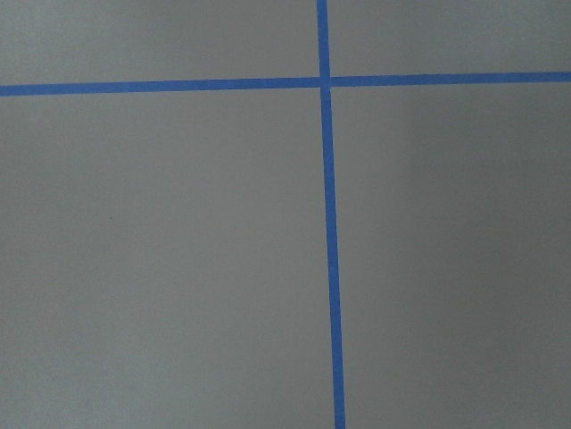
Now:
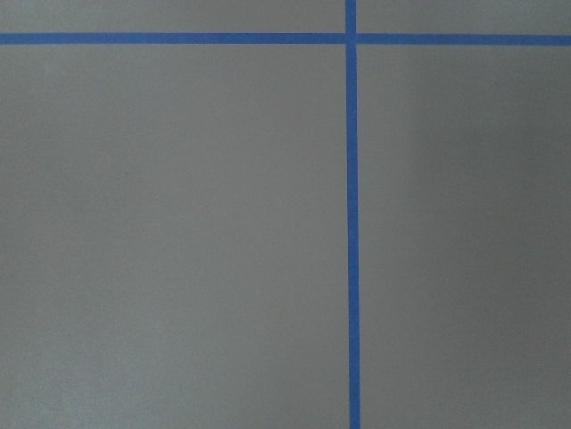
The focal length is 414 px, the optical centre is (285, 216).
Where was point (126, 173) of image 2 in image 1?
[111, 218]
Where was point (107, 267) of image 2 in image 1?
[94, 310]
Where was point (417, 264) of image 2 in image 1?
[397, 297]
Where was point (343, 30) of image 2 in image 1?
[317, 75]
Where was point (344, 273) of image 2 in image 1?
[327, 307]
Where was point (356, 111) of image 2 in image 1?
[332, 150]
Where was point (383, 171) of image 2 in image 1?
[360, 207]
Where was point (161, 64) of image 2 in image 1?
[144, 112]
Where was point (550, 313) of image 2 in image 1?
[528, 339]
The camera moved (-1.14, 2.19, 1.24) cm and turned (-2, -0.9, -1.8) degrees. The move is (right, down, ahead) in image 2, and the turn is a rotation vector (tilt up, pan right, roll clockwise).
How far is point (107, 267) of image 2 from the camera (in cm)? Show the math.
In image 1: (94, 310)
Lens distortion: small
With the camera's turn undone = (94, 310) rotated by (2, 0.9, 1.8) degrees = (101, 288)
Shift in y = 288 − 267 = 21 px
Pixels from centre = 288 − 216 = 72 px
Depth = (focal length × move down − pixels from centre × move ahead) / shift = (414 × 2.19 − 72 × 1.24) / 21 = (906.66 − 89.28) / 21 = 817.38 / 21 = 38.9 cm
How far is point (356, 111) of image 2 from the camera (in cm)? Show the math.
In image 1: (332, 150)
Lens distortion: small
With the camera's turn undone = (332, 150) rotated by (2, 0.9, 1.8) degrees = (341, 137)
Shift in y = 137 − 111 = 26 px
Pixels from centre = 137 − 216 = -79 px
Depth = (focal length × move down − pixels from centre × move ahead) / shift = (414 × 2.19 − (-79) × 1.24) / 26 = (906.66 − (-97.96)) / 26 = 1004.62 / 26 = 38.6 cm
